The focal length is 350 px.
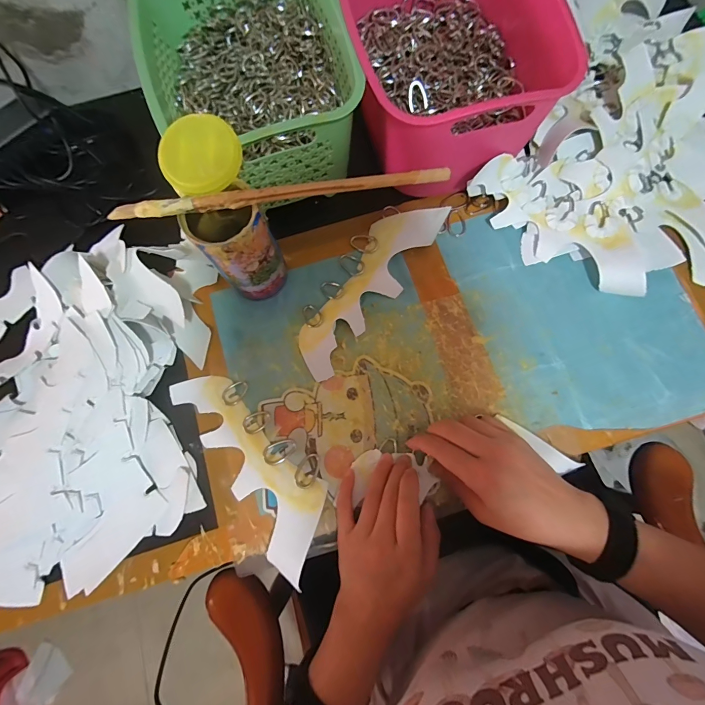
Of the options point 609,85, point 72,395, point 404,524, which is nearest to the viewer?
point 404,524

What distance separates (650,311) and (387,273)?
0.938 feet

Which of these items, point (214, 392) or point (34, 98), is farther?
point (34, 98)

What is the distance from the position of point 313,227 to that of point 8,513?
425 mm

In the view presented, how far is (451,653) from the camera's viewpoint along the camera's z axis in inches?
10.23

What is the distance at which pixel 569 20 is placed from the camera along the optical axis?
32.3 cm

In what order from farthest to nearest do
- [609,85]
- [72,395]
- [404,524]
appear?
1. [609,85]
2. [72,395]
3. [404,524]

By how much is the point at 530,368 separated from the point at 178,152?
38.2 cm

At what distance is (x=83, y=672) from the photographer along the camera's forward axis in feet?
3.30

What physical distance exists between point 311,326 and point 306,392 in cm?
7.1

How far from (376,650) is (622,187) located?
51.2cm

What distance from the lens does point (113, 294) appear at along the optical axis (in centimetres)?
37.0

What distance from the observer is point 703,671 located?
0.19m

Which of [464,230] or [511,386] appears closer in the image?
[511,386]

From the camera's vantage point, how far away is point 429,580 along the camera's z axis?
1.034ft

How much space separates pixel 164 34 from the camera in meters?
0.41

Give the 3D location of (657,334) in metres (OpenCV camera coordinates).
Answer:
(0.325, -0.019, 0.378)

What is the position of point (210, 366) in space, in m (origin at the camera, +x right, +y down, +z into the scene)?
(-0.152, 0.015, 0.381)

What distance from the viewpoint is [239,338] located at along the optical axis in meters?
0.39

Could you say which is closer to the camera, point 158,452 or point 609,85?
point 158,452

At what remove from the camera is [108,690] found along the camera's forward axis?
3.325ft

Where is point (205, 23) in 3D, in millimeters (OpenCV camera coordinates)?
(-172, -386, 417)

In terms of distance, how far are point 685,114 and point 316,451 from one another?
1.762 ft
